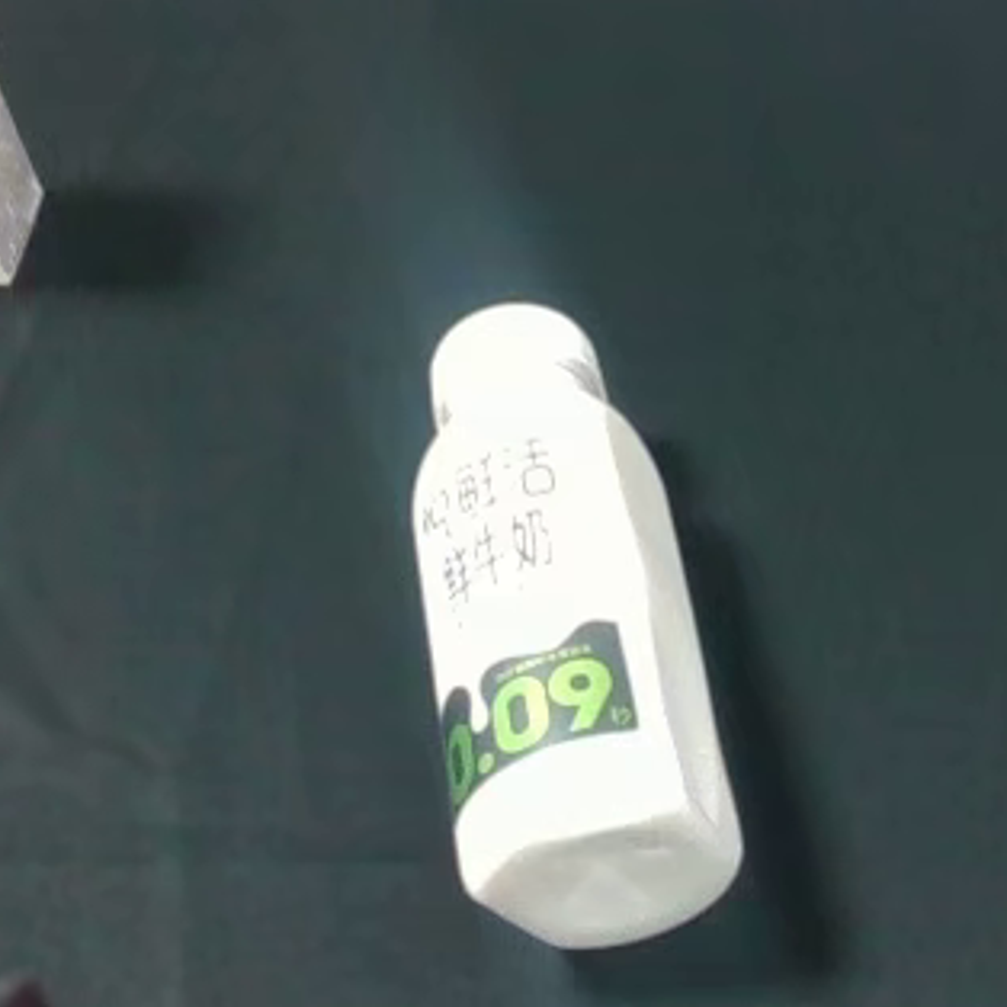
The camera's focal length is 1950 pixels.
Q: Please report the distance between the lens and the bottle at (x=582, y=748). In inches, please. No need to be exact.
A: Looks like 15 in.
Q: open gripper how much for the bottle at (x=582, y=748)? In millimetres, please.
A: 54 mm wide.
